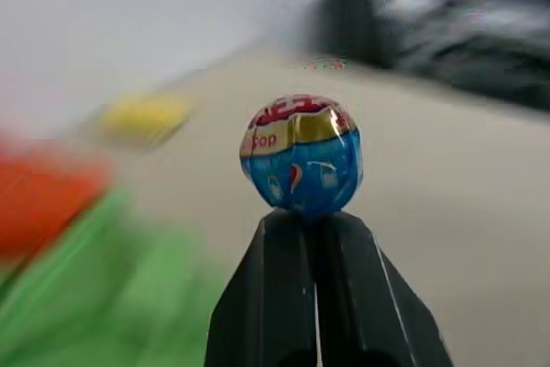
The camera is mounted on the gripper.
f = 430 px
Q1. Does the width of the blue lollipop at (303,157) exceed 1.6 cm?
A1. Yes.

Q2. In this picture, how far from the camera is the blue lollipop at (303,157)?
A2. Its depth is about 0.085 m.

